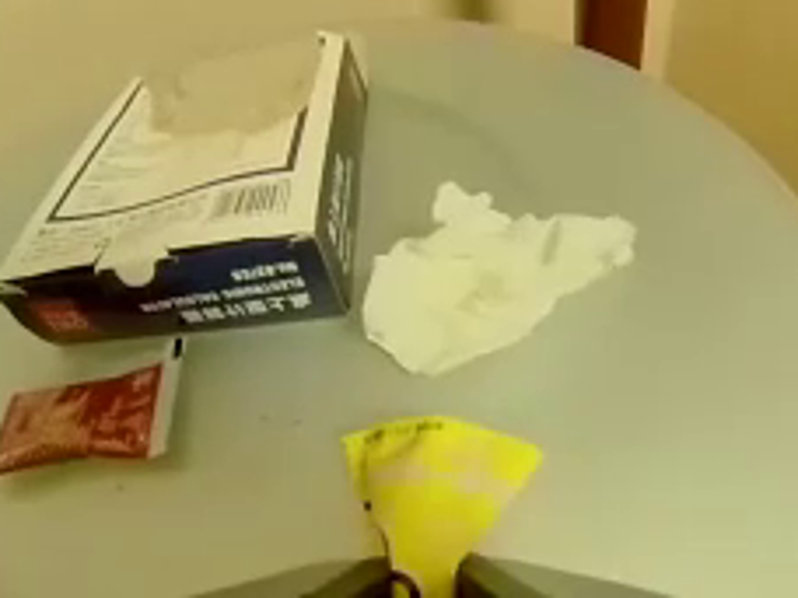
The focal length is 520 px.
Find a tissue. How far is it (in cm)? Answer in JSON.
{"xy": [498, 278], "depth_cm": 16.5}
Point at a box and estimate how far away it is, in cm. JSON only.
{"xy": [197, 222], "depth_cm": 15.9}
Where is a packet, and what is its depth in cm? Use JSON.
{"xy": [82, 421], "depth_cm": 15.2}
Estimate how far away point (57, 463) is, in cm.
14.9
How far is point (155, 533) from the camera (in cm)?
13.7
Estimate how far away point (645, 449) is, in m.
0.140
